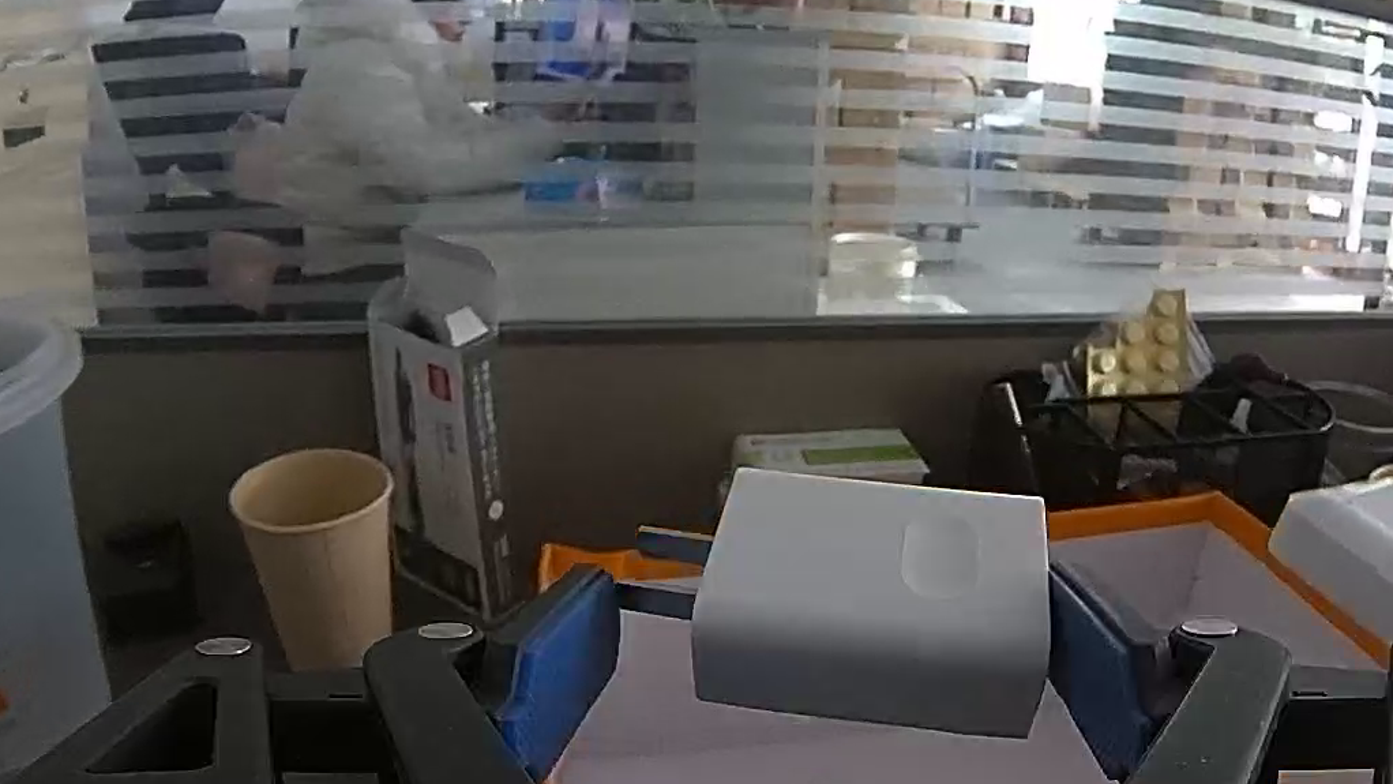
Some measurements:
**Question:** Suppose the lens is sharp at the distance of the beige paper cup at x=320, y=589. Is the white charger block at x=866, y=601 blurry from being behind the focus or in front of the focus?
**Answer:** In front of the focus.

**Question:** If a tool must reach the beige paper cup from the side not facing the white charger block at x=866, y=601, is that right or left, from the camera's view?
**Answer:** Left.

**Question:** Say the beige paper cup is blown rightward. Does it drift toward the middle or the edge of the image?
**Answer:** The middle.

